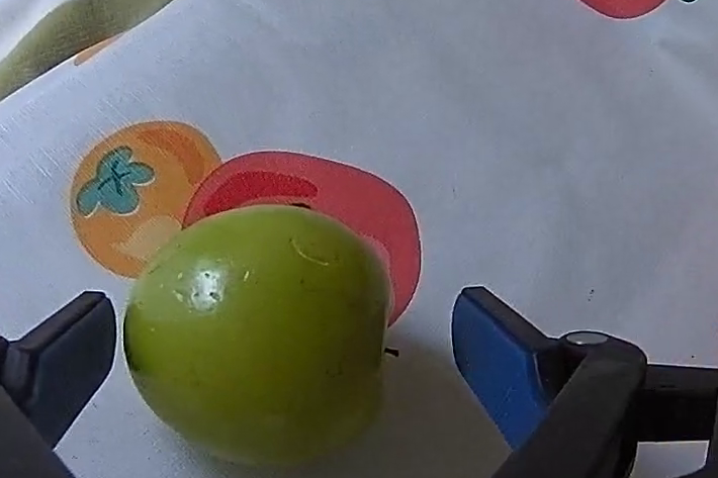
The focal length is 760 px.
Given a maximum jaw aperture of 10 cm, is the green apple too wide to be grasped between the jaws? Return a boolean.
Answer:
false
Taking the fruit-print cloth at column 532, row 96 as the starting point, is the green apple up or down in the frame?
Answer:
down
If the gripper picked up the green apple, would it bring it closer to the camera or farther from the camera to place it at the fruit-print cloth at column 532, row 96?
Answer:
farther
